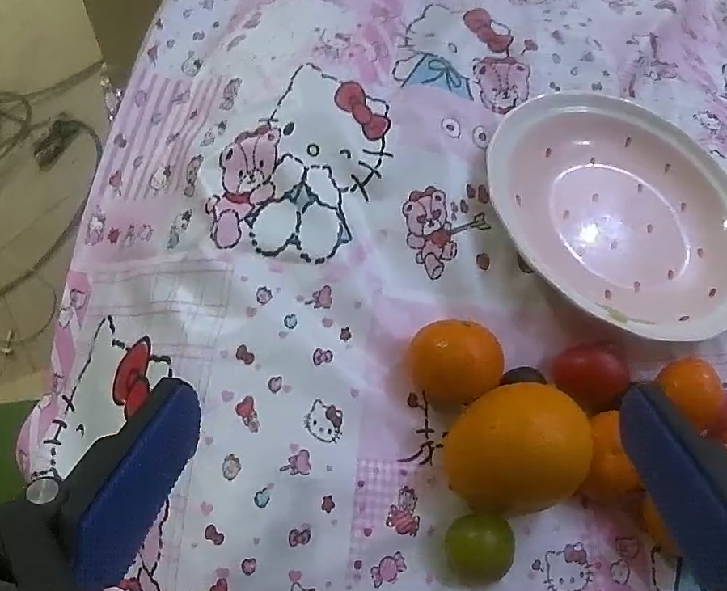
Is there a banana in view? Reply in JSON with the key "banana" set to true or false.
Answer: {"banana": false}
Identify whichever of the pink cartoon-print cloth at (325, 242) and the empty pink plate at (622, 217) lies farther from the camera.
Answer: the empty pink plate
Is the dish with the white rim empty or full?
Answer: Empty
Depth reading at the green fruit at (477, 545) (millimetres)?
Answer: approx. 181 millimeters
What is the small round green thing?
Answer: It looks like a small green fruit, perhaps a lime or a green tomato.
